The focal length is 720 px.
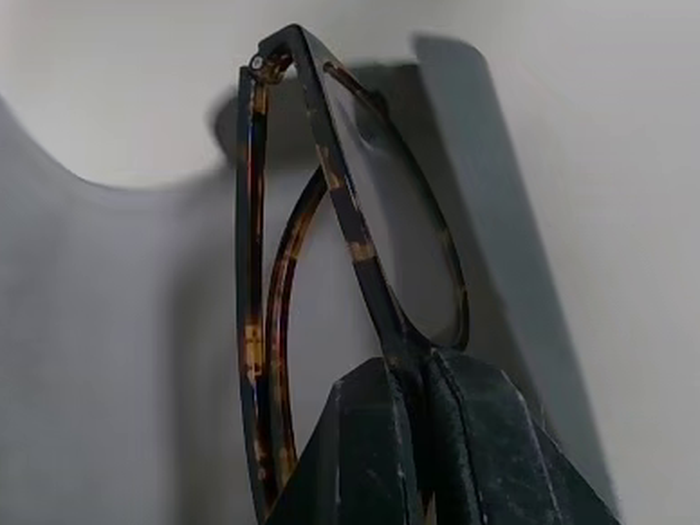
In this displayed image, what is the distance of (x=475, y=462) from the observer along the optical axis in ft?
0.215

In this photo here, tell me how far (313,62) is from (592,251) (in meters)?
0.081

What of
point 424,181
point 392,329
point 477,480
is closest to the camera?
point 477,480

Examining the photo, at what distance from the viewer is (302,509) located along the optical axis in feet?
0.213

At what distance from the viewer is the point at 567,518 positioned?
0.062 meters

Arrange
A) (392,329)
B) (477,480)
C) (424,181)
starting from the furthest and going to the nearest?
(424,181)
(392,329)
(477,480)

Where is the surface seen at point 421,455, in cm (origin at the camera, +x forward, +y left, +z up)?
(7.5, -0.8, -2.1)

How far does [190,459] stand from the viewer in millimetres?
152

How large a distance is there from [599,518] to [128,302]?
0.424 feet

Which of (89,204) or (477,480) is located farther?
(89,204)

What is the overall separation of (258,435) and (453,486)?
4.7cm

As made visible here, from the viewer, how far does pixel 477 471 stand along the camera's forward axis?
0.065m

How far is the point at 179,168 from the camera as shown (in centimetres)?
18.1

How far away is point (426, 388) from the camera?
8.2 cm

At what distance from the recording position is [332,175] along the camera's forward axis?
10.7 cm

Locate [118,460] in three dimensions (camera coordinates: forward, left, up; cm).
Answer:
(15.3, 5.1, -4.4)

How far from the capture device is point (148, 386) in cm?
15.9

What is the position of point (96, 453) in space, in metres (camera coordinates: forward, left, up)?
(0.153, 0.056, -0.042)

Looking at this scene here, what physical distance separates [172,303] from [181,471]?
39 mm

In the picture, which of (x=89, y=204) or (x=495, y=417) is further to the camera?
(x=89, y=204)

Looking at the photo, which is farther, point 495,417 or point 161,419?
point 161,419

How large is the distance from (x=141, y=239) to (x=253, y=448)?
8.4 cm
